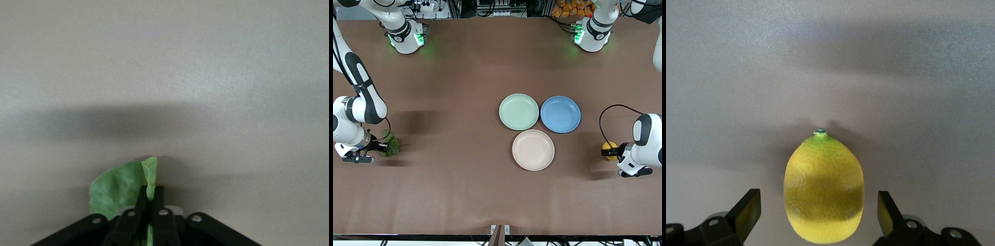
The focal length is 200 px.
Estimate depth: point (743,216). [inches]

4.8

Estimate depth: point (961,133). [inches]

6.5

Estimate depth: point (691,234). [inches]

4.0

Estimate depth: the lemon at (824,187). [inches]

5.0

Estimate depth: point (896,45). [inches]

5.5

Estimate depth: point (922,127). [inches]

6.5

